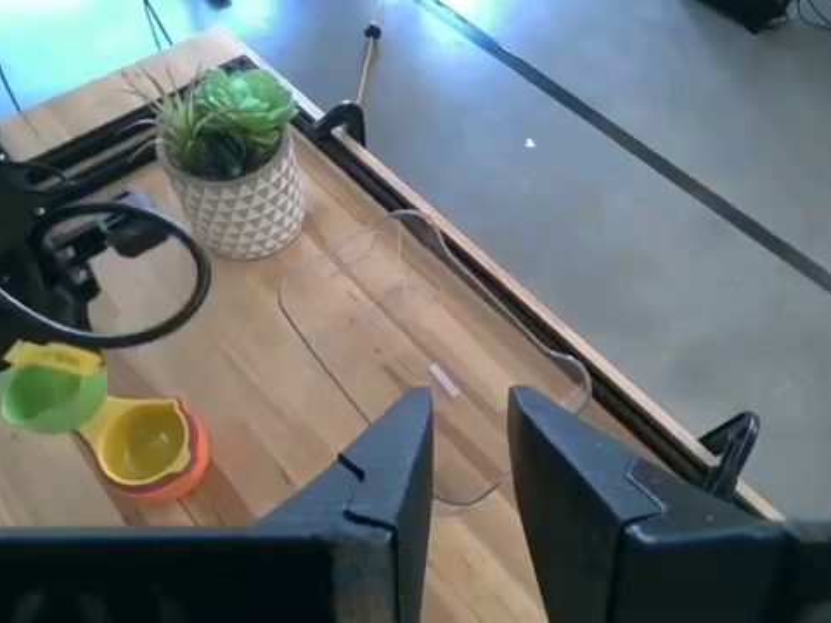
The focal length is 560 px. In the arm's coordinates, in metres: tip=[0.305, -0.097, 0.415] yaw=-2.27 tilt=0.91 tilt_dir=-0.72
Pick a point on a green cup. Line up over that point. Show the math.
Green cup: pixel (49, 386)
Where the gripper would land: (425, 598)
Error right in the image ≈ -0.243 m
Error up in the image ≈ 0.103 m
Image right, in the arm's axes = (cos(yaw), sin(yaw)) = (cos(-2.27), sin(-2.27)) = (-0.644, -0.765)
Image up, in the arm's axes = (-sin(yaw), cos(yaw)) = (0.765, -0.644)
Move = error right * image right + error up * image up = -0.243 * (-0.644, -0.765) + 0.103 * (0.765, -0.644) = (0.235, 0.120) m
Target = tip + move = (0.305, -0.097) + (0.235, 0.120) = (0.540, 0.023) m
Length of the move = sqrt(0.235^2 + 0.120^2) = 0.264 m
Already lined up (within 0.02 m)? 0.264 >= 0.02, so no
